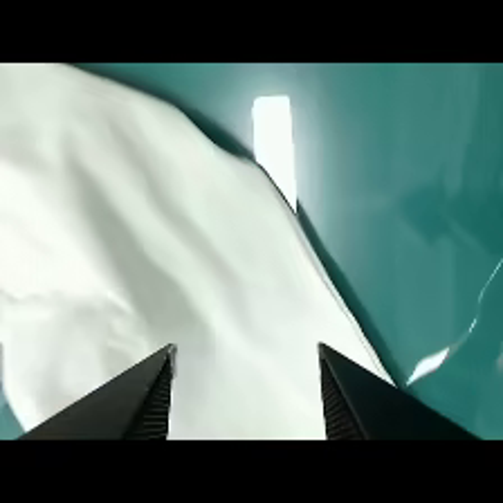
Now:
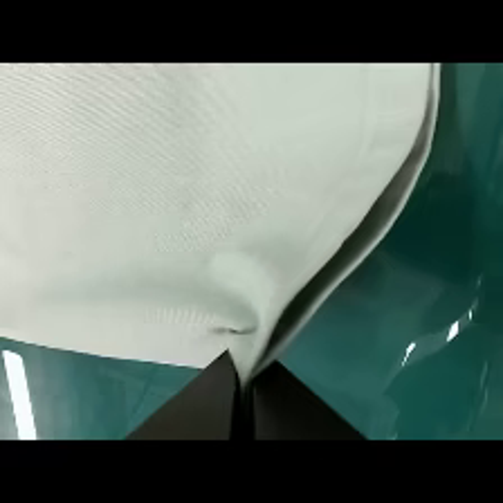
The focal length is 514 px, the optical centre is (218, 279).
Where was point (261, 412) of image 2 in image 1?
on the gripper
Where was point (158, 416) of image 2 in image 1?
on the gripper
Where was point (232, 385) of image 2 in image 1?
on the gripper
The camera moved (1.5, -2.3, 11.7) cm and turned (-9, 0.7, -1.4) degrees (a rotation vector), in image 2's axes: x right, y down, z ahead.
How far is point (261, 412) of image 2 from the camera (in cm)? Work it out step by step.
Match in image 1: it moves with the camera, so can't triangulate
Depth by eye ≈ 12.3 cm
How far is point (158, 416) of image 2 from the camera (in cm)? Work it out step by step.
Match in image 1: it moves with the camera, so can't triangulate
Depth by eye ≈ 11.5 cm
